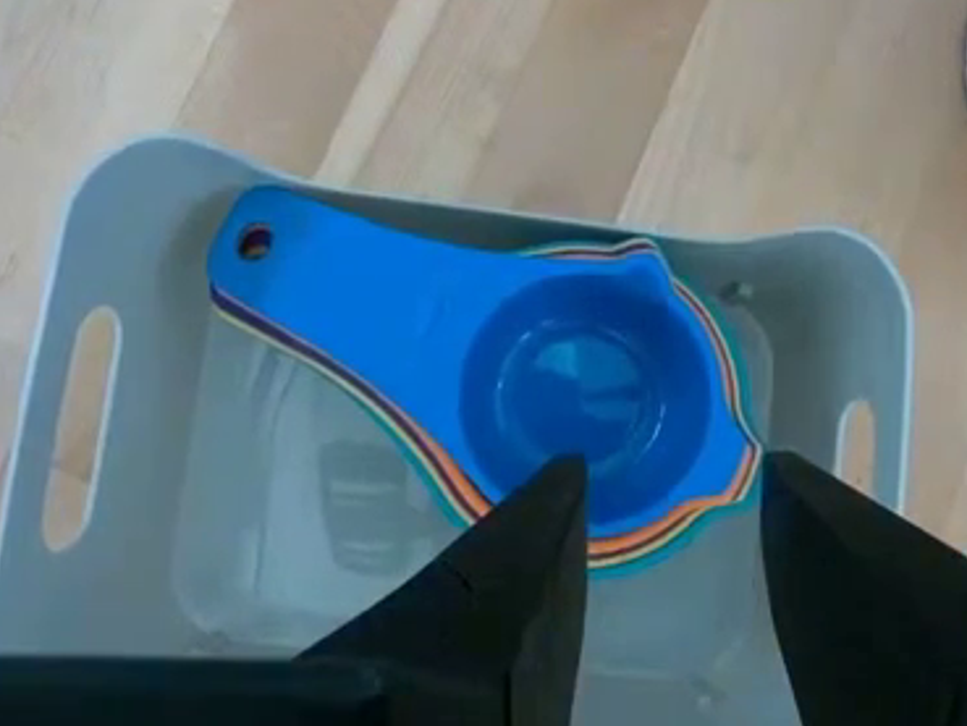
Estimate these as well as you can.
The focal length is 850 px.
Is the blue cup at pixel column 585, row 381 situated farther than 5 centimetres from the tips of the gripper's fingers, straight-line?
Yes.
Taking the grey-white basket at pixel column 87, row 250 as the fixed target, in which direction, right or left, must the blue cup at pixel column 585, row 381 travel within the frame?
left
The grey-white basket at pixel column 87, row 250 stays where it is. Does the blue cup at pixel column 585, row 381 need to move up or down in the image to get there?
up
